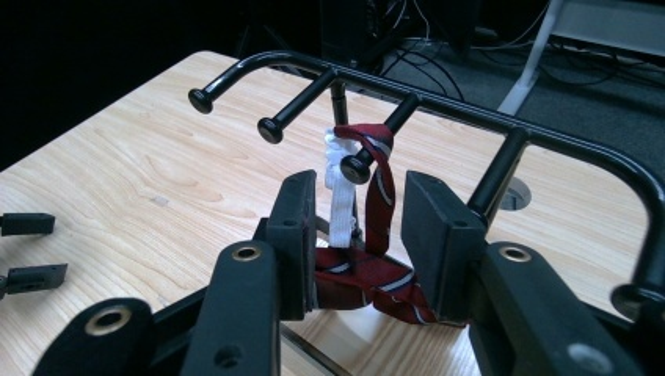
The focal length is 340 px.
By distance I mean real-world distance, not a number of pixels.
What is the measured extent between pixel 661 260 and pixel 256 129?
1.358 feet

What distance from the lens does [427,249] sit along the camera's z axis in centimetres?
8.6

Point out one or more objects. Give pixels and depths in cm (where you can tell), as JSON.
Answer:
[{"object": "dark-red tie", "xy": [380, 195]}, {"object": "black rack peg", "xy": [399, 115], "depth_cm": 14.1}]

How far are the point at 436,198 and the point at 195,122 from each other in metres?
0.449

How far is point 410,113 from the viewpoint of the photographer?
5.67 inches

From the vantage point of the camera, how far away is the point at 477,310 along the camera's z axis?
0.074 metres

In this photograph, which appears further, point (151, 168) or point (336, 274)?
point (151, 168)

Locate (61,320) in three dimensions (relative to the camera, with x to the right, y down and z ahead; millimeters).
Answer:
(-237, 117, 298)

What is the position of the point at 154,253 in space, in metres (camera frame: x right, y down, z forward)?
(-0.175, 0.065, 0.335)

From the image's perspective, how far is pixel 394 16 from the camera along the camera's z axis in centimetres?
175.7

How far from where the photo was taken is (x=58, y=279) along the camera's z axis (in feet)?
1.028

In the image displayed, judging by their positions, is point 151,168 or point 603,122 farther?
point 603,122

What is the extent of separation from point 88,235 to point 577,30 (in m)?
1.572

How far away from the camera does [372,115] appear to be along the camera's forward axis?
0.444m

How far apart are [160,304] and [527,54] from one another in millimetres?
1838

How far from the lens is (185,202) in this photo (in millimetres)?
375

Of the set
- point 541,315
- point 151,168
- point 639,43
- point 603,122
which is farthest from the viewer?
point 603,122

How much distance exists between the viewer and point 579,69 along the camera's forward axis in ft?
4.965
